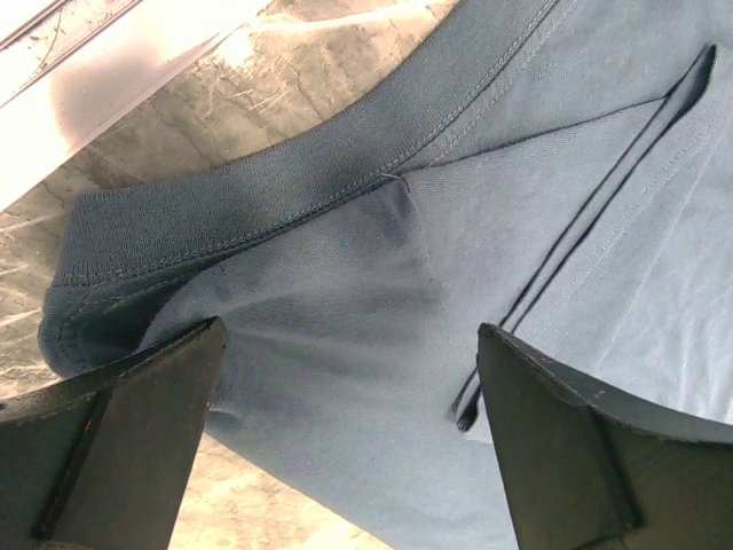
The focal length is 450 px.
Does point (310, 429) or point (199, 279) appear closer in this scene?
point (199, 279)

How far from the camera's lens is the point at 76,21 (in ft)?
0.33

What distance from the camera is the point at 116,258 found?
4.83 inches

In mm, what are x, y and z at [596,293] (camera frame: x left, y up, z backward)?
(-119, -8, -230)

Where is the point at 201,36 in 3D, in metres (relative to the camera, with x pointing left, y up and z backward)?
(0.041, 0.061, -0.112)

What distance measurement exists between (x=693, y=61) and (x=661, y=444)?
194 mm

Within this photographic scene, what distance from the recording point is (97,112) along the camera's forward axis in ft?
0.36

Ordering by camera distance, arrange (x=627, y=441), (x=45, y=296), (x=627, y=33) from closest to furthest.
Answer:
(x=627, y=441) → (x=45, y=296) → (x=627, y=33)

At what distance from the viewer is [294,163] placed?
0.448 ft

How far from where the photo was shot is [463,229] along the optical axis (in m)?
0.17

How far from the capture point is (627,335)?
263 millimetres

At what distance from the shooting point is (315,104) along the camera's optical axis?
13.1cm

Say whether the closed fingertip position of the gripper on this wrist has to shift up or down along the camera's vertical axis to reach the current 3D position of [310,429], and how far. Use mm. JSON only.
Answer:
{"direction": "down", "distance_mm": 46}

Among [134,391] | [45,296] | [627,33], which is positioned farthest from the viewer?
[627,33]

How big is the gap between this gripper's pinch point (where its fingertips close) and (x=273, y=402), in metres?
0.05

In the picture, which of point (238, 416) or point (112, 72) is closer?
point (112, 72)

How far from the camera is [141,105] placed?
114 mm

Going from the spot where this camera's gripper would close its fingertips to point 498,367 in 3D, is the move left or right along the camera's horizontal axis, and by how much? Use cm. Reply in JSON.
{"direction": "right", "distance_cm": 4.3}

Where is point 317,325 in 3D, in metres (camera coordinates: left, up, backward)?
(0.017, -0.018, -0.167)

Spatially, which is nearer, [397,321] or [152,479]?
[152,479]

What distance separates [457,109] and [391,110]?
2.4cm

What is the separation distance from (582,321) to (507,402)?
0.470 ft

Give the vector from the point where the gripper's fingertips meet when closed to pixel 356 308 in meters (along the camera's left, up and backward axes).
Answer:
(-0.003, 0.006, -0.022)

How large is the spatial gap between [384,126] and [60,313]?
10.9cm

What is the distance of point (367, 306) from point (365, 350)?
21 mm

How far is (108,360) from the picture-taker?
0.434 ft

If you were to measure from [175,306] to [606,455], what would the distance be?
11.6 centimetres
